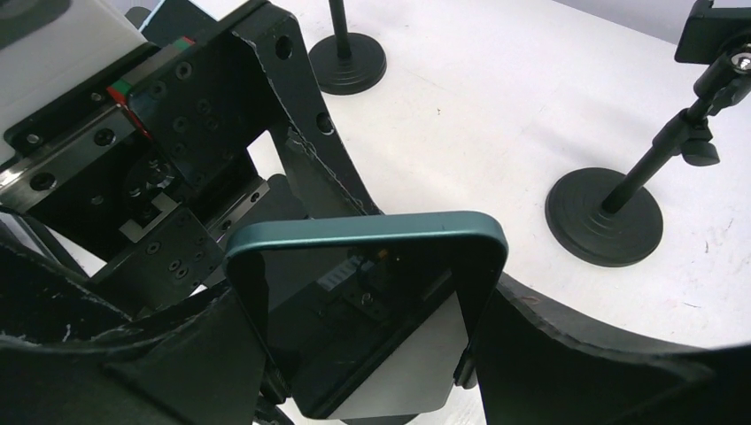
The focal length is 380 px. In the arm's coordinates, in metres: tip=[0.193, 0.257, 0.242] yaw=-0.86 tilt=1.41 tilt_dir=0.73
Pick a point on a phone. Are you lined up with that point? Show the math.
Phone: pixel (343, 281)
Spot straight below the gripper: (397, 361)
Offset right in the picture ≈ -0.002 m
Offset up in the picture ≈ -0.024 m (measured parallel to the ground, though from here the point appears above the landing spot)
Picture right, in the arm's axes = (cos(yaw), sin(yaw)) = (cos(-0.86), sin(-0.86)) = (0.652, -0.758)
Picture up, in the arm's axes = (-sin(yaw), cos(yaw)) = (0.758, 0.652)
Move = offset right × picture right + offset up × picture up = -0.002 × (0.652, -0.758) + (-0.024) × (0.758, 0.652) = (-0.019, -0.014) m
New position = tip + move = (0.193, 0.257) + (-0.019, -0.014) = (0.174, 0.243) m
Length of the move = √((-0.019)² + (-0.014)²) = 0.024 m
Lined up (within 0.02 m)? 0.024 ≥ 0.02, so no
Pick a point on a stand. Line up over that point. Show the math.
Stand: pixel (348, 55)
Spot straight below the gripper: (397, 361)
Offset right in the picture ≈ -0.054 m
Offset up in the picture ≈ 0.394 m
Picture right, in the arm's axes = (cos(yaw), sin(yaw)) = (cos(-0.86), sin(-0.86)) = (0.652, -0.758)
Picture up, in the arm's axes = (-sin(yaw), cos(yaw)) = (0.758, 0.652)
Move = offset right × picture right + offset up × picture up = -0.054 × (0.652, -0.758) + 0.394 × (0.758, 0.652) = (0.263, 0.298) m
New position = tip + move = (0.193, 0.257) + (0.263, 0.298) = (0.456, 0.555) m
Length of the move = √(0.263² + 0.298²) = 0.397 m
Lined up before the move (within 0.02 m)? 0.397 ≥ 0.02, so no
